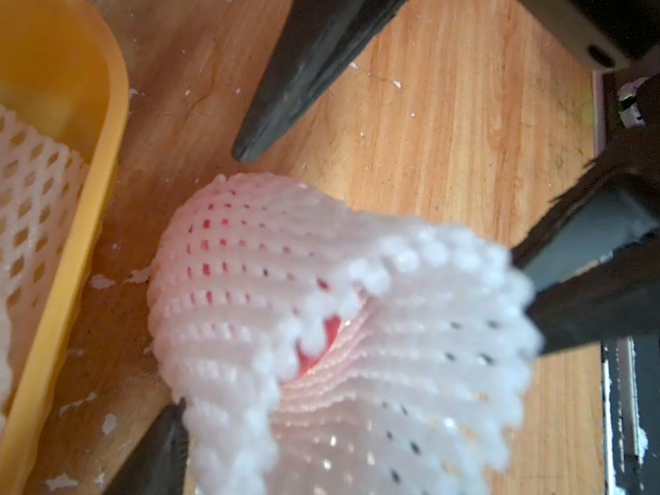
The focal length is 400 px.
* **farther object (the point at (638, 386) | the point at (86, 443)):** the point at (638, 386)
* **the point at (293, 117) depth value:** 4 inches
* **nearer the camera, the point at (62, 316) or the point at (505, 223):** the point at (62, 316)
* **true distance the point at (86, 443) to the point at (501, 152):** 10 inches
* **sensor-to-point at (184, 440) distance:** 3 inches
